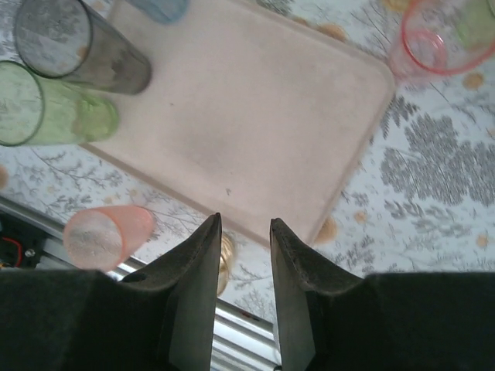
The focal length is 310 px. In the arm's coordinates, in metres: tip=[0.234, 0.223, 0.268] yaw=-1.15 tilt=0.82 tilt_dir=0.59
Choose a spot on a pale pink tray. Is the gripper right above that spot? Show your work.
Pale pink tray: at (251, 125)
Spot straight below the gripper: (283, 187)
Offset right in the image: about -0.041 m
Offset up in the image: about 0.081 m
Image right, in the arm's axes = (cos(yaw), sin(yaw)) = (cos(-1.15), sin(-1.15)) = (0.408, -0.913)
Image up, in the arm's axes = (-sin(yaw), cos(yaw)) = (0.913, 0.408)
Move = offset right * image right + offset up * image up = -0.041 * (0.408, -0.913) + 0.081 * (0.913, 0.408) = (0.057, 0.070) m
Target = tip + move = (0.234, 0.223) + (0.057, 0.070) = (0.291, 0.293) m
Distance to move = sqrt(0.057^2 + 0.070^2) = 0.090 m
Lined up (within 0.02 m)? 0.090 >= 0.02, so no
